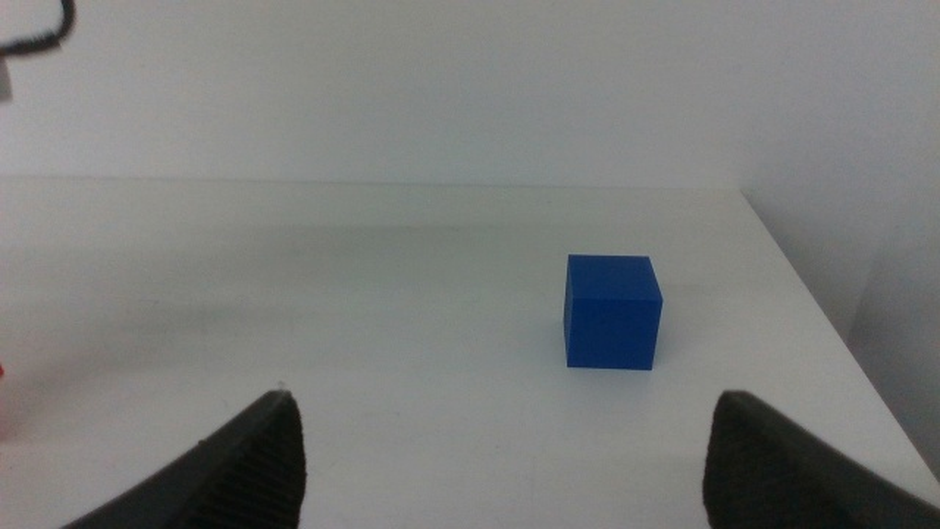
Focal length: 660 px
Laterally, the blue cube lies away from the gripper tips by 71 millimeters to the right.
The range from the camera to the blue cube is 371 millimeters.
